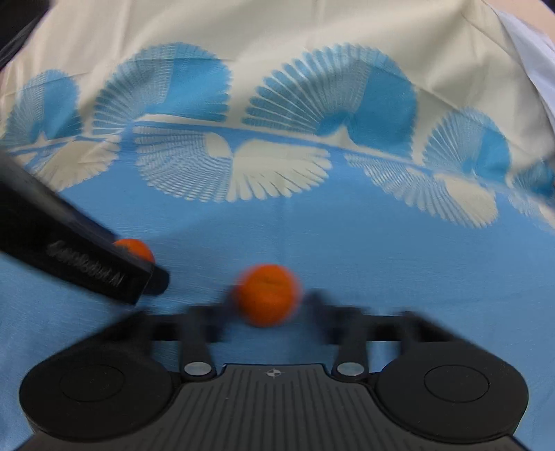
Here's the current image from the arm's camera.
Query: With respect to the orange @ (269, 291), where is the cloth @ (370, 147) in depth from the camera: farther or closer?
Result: Farther.
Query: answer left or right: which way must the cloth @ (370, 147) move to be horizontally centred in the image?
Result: Left.
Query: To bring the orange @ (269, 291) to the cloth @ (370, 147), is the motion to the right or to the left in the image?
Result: Right.
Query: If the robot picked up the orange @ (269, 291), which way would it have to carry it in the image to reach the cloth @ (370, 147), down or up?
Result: Up.
